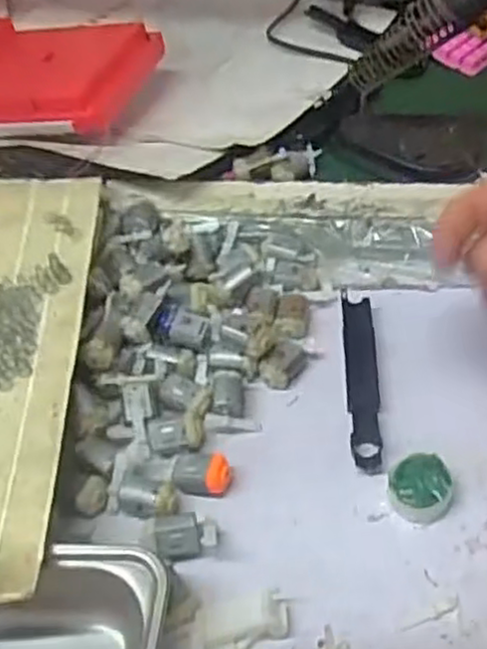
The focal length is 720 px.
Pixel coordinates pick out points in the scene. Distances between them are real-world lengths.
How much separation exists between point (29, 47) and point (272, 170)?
221 mm

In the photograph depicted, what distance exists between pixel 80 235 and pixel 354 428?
0.20m

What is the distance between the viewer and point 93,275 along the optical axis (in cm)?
45.2

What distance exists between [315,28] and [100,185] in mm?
289

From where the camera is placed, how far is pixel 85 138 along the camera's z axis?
1.795 feet

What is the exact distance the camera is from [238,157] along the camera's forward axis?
1.748 ft

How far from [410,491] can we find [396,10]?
1.637ft

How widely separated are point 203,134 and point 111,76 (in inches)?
3.33

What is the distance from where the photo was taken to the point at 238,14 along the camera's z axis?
0.72 meters

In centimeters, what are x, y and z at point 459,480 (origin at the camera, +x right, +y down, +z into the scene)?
(11.5, 8.3, 36.2)

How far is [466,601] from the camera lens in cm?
32.2

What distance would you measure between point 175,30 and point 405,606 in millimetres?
553

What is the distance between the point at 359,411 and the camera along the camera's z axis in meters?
0.40

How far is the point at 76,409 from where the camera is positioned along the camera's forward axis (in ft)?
1.26

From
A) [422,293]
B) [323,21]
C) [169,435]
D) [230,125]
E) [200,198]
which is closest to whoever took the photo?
[169,435]

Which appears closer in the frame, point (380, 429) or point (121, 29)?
point (380, 429)

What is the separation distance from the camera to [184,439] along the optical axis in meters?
0.39

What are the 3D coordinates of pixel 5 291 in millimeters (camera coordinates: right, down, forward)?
(-125, -16, 419)

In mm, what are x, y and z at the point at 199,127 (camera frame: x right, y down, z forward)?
(-30, -149, 574)

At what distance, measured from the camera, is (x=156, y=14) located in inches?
27.94

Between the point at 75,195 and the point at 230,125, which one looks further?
the point at 230,125

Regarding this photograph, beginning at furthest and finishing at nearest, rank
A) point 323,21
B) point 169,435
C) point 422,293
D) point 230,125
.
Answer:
point 323,21, point 230,125, point 422,293, point 169,435

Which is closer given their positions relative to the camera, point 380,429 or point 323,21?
point 380,429
